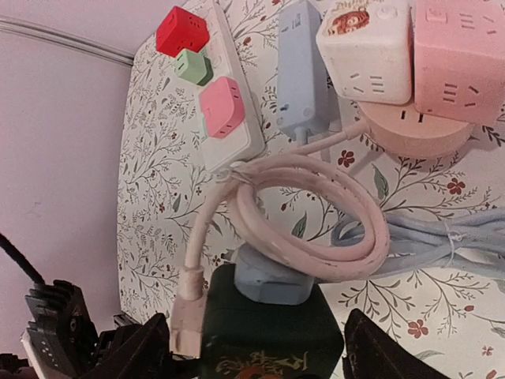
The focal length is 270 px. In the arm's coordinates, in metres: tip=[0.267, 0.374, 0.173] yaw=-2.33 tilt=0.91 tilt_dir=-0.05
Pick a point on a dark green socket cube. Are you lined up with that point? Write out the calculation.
Dark green socket cube: pixel (253, 339)
Spot straight below the gripper: (256, 327)
Gap right in the image: about 0.008 m
Gap up in the image: about -0.001 m
Image right, in the arm's axes = (cos(yaw), sin(yaw)) = (cos(-2.33), sin(-2.33)) = (-0.688, -0.725)
Image up, in the arm's axes = (-sin(yaw), cos(yaw)) = (0.725, -0.688)
Move = gap right * image right + gap up * image up = 0.008 * (-0.688, -0.725) + (-0.001) * (0.725, -0.688) = (-0.006, -0.005) m
Goal = tip + move = (0.267, 0.374) + (-0.006, -0.005) = (0.261, 0.369) m
Distance to move = sqrt((-0.006)^2 + (-0.005)^2) = 0.008 m
Lined up (within 0.02 m)? 0.008 < 0.02, so yes
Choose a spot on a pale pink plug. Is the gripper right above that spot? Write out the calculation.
Pale pink plug: pixel (222, 104)
Spot straight below the gripper: (256, 327)
Gap right in the image: about -0.131 m
Gap up in the image: about 0.185 m
Image right, in the arm's axes = (cos(yaw), sin(yaw)) = (cos(-2.33), sin(-2.33)) = (-0.688, -0.725)
Image up, in the arm's axes = (-sin(yaw), cos(yaw)) = (0.725, -0.688)
Move = gap right * image right + gap up * image up = -0.131 * (-0.688, -0.725) + 0.185 * (0.725, -0.688) = (0.224, -0.032) m
Goal = tip + move = (0.267, 0.374) + (0.224, -0.032) = (0.491, 0.342) m
Distance to move = sqrt(0.224^2 + (-0.032)^2) = 0.226 m
Lined up (within 0.02 m)? 0.226 >= 0.02, so no
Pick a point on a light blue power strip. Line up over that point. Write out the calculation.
Light blue power strip: pixel (304, 57)
Spot straight below the gripper: (256, 327)
Gap right in the image: about -0.020 m, after correcting for the viewing angle (in raw pixels, the point is right of the landing spot)
Gap up in the image: about 0.188 m
Image right, in the arm's axes = (cos(yaw), sin(yaw)) = (cos(-2.33), sin(-2.33)) = (-0.688, -0.725)
Image up, in the arm's axes = (-sin(yaw), cos(yaw)) = (0.725, -0.688)
Move = gap right * image right + gap up * image up = -0.020 * (-0.688, -0.725) + 0.188 * (0.725, -0.688) = (0.150, -0.115) m
Goal = tip + move = (0.267, 0.374) + (0.150, -0.115) = (0.417, 0.259) m
Distance to move = sqrt(0.150^2 + (-0.115)^2) = 0.189 m
Already lined up (within 0.02 m)? 0.189 >= 0.02, so no
